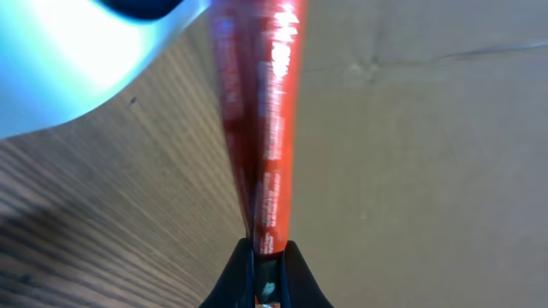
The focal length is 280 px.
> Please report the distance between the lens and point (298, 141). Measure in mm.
Approximately 260 millimetres.
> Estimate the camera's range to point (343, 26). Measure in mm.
Approximately 174 millimetres.
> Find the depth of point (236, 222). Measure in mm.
Approximately 236 millimetres.
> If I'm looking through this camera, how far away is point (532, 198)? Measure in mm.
Approximately 237 millimetres.
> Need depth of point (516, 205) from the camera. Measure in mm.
Approximately 249 millimetres.
